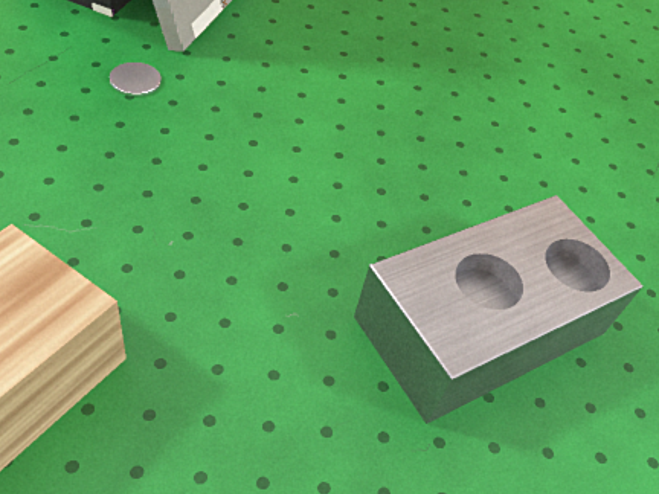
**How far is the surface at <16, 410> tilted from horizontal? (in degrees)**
Approximately 90 degrees

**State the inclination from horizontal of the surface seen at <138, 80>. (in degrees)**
Approximately 0 degrees

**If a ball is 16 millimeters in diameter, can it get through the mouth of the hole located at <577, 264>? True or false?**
True

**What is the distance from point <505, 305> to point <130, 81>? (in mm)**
Approximately 206 millimeters

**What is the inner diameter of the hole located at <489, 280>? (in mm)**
Approximately 25 millimeters

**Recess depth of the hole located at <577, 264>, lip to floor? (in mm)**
Approximately 10 millimeters

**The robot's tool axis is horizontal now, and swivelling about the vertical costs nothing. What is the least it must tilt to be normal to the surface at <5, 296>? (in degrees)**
Approximately 90 degrees

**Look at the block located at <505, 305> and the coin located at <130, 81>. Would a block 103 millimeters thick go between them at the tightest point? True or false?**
True

